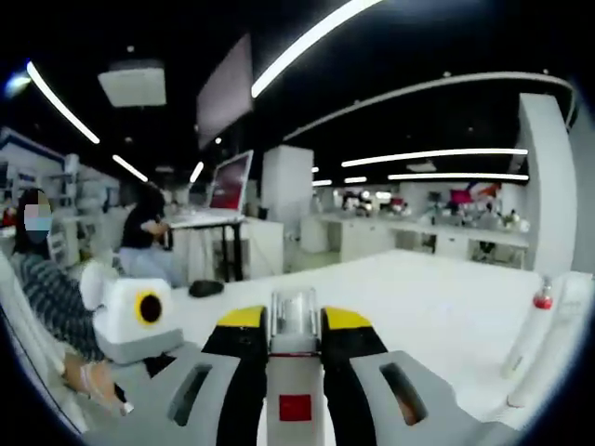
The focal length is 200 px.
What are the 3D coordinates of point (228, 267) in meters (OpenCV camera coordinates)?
(-0.616, 0.408, 1.697)

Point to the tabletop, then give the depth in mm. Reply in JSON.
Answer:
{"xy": [418, 288], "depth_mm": 479}

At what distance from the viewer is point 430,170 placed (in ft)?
13.221

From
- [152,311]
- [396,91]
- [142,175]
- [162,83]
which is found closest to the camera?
[152,311]

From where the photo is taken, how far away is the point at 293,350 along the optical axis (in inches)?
3.37

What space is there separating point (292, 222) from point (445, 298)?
4.188 m

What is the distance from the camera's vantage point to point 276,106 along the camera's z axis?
10.461 ft

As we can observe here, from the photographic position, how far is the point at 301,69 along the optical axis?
6.918 ft

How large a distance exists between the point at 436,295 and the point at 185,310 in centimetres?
63.2

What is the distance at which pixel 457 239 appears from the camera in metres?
1.637

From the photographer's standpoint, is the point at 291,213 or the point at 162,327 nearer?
the point at 162,327

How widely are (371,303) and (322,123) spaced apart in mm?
3756

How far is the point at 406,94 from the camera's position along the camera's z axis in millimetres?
2173

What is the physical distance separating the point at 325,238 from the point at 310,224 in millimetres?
421

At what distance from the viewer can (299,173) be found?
4618mm

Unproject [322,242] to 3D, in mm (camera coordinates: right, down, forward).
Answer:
(518, 407, 3875)

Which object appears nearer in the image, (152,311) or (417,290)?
(152,311)

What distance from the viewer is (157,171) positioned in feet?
13.527
